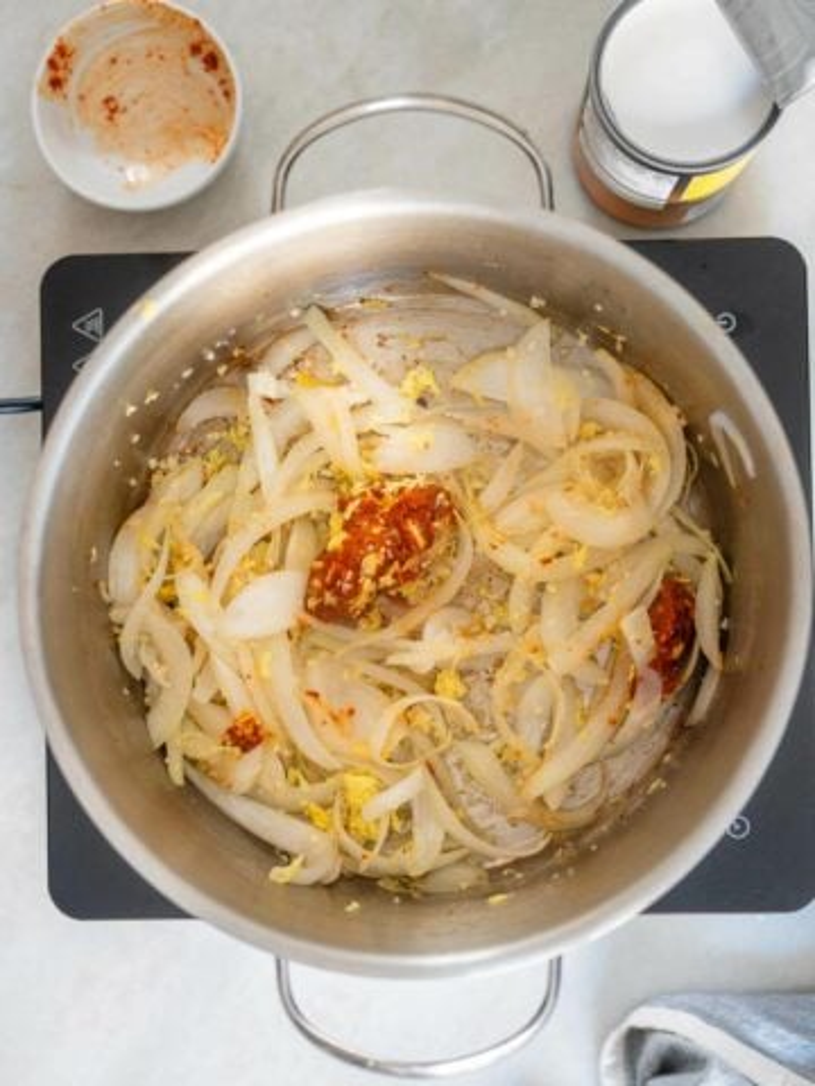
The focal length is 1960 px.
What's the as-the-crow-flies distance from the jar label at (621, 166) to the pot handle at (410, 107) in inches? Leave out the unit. 3.1
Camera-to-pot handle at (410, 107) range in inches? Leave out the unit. 26.9
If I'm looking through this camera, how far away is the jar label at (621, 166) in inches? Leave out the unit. 27.4
